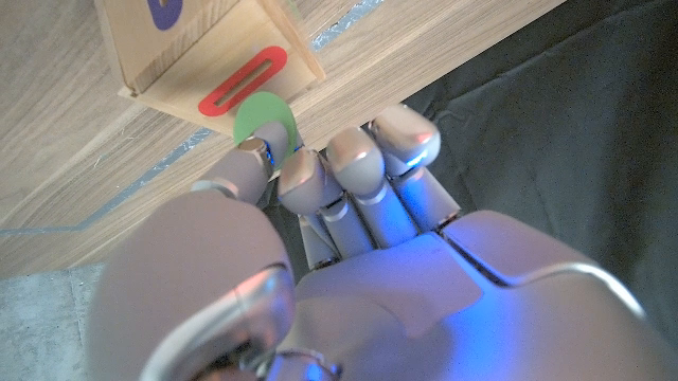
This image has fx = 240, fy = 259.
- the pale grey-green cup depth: No pale grey-green cup in view.
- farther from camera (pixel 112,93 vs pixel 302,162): Pixel 112,93.
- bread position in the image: Bread not visible.
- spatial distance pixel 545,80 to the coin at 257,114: 20.8 in.
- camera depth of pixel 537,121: 16.5 in.
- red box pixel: Not in frame.
